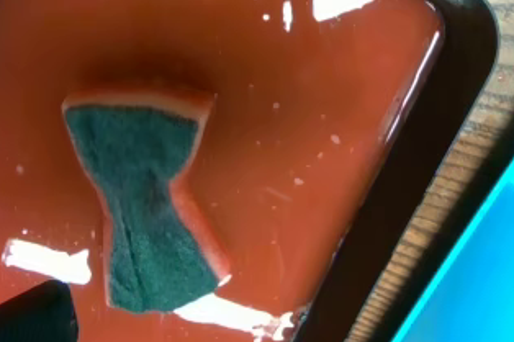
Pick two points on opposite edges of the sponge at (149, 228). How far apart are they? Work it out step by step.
Actual size ≈ 9.1 cm
Edges: (137, 87), (157, 309)
Size in pixels = √((157 − 137)² + (309 − 87)²) = 223 px
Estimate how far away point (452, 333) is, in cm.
28.8
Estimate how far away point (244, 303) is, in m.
0.26
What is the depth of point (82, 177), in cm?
22.4
